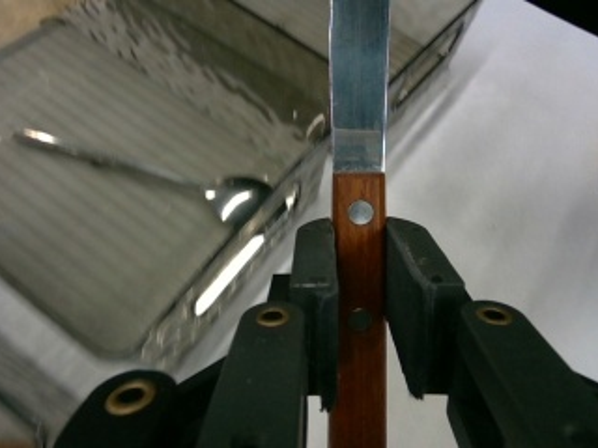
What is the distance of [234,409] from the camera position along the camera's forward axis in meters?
0.050

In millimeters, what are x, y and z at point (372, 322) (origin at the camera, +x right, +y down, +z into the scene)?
(17, 23, 94)

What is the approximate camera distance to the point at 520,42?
1.162 feet

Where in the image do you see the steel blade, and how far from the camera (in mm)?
(361,84), 88 mm

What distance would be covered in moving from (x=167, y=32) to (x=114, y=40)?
0.130 feet

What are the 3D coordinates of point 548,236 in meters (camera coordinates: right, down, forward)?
(0.176, 0.009, 0.274)

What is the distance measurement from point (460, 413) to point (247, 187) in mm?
214

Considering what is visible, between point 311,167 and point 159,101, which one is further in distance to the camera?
point 159,101

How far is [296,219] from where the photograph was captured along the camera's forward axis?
0.850 feet

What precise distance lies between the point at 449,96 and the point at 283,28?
0.491ft

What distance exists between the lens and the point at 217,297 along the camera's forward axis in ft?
0.701

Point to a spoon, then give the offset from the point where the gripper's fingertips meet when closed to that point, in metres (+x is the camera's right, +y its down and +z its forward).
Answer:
(245, 198), offset (-0.050, -0.024, 0.150)

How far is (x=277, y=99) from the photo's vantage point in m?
0.308

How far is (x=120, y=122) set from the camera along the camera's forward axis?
0.291 m

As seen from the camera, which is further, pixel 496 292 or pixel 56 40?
pixel 56 40

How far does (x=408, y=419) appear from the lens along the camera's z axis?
0.219 meters

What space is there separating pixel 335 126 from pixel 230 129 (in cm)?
21.7

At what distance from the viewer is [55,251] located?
248mm

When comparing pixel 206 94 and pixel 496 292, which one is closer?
pixel 496 292
